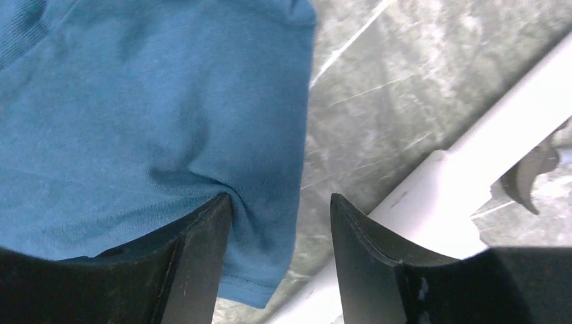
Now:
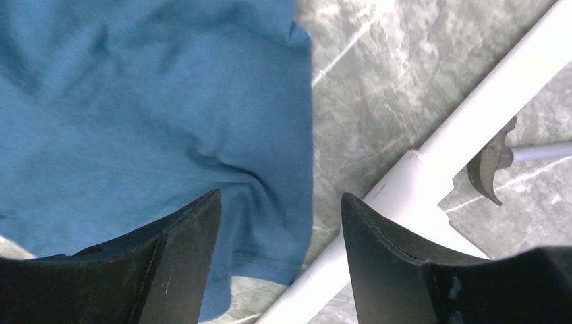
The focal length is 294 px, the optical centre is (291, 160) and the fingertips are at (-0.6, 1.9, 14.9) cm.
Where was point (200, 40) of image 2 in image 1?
[173, 20]
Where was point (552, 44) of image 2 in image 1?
out of view
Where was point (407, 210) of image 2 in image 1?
[429, 219]
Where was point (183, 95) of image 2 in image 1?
[147, 90]
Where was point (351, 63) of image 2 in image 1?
[373, 41]
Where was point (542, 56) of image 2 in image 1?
out of view
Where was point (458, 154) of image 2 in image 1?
[500, 157]
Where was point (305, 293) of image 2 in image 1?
[305, 311]
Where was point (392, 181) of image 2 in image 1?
[414, 185]
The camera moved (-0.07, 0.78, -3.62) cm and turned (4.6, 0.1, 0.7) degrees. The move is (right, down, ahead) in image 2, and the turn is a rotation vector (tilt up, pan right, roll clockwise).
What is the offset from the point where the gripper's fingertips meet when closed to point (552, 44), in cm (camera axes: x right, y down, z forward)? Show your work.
Match in image 1: out of view, so can't triangulate
Depth ~ 15.1 cm
Right of the camera ~ 13.6 cm
Down from the camera ~ -6.1 cm
Offset = (right, down, depth) - fingertips = (13.6, -6.1, 15.1) - (-0.6, 1.9, 14.9) = (14.2, -8.0, 0.2) cm
Between the fingers? no
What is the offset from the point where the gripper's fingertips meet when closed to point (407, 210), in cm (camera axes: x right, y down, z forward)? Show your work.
Match in image 1: (429, 219)
Lens distortion: small
With the camera's turn undone = (429, 219) rotated by (-4.6, -0.1, -0.7) degrees = (432, 242)
Parallax in y = 242 - 210 = 32 px
Pixels from centre = 242 - 160 = 82 px
Depth = (focal length * move down - pixels from centre * move ahead) / parallax = (294 * 0.78 - 82 * (-3.62)) / 32 = (229.32 - (-296.84)) / 32 = 526.16 / 32 = 16.4 cm
Right of the camera = (x - centre x) * depth / focal length = (407 - 291) * 16.4 / 294 = 6.5 cm
Down from the camera = (y - centre y) * depth / focal length = (210 - 160) * 16.4 / 294 = 2.8 cm
Offset = (right, down, depth) - fingertips = (6.5, 2.8, 16.4) - (-0.6, 1.9, 14.9) = (7.1, 0.9, 1.5) cm
Between the fingers? no
